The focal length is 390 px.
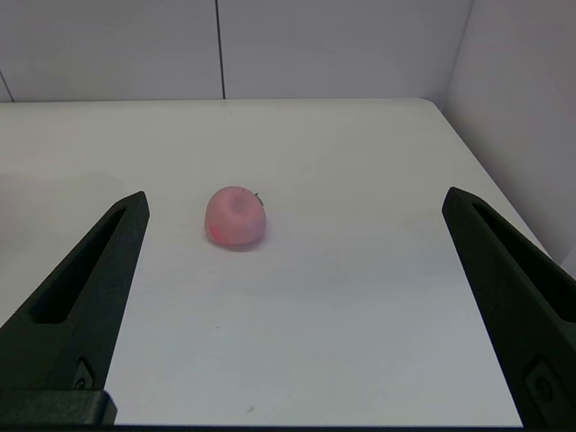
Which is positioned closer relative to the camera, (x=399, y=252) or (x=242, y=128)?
(x=399, y=252)

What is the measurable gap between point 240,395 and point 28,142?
0.518 metres

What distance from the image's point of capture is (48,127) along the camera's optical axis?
596mm

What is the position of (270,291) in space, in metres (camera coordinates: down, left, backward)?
(0.067, 0.016, -0.347)

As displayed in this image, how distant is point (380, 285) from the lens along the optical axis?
354mm

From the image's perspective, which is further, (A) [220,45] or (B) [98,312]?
(A) [220,45]

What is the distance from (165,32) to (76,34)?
5.72 inches

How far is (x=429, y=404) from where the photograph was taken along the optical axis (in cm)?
27.3

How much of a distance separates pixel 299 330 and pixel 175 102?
0.498 m

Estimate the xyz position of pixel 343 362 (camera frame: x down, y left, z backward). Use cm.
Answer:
(11.0, -4.1, -29.6)

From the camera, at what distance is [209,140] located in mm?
562

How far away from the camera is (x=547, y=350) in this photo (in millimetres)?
79

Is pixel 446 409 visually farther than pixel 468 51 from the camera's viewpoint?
No

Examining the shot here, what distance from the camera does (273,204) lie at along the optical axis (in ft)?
1.456

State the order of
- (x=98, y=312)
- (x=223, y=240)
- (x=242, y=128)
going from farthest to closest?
1. (x=242, y=128)
2. (x=223, y=240)
3. (x=98, y=312)

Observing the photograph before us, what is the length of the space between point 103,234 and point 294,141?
0.478m

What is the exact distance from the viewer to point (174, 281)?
35.4cm

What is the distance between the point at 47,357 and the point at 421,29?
666 mm

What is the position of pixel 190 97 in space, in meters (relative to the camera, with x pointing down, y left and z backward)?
(-0.207, 0.171, -0.666)

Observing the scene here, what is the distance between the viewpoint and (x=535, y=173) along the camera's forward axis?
0.461 metres

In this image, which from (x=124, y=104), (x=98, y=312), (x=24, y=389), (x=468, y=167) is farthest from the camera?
(x=124, y=104)

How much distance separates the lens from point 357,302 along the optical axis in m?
0.339

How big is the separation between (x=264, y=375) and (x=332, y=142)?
35.7 centimetres
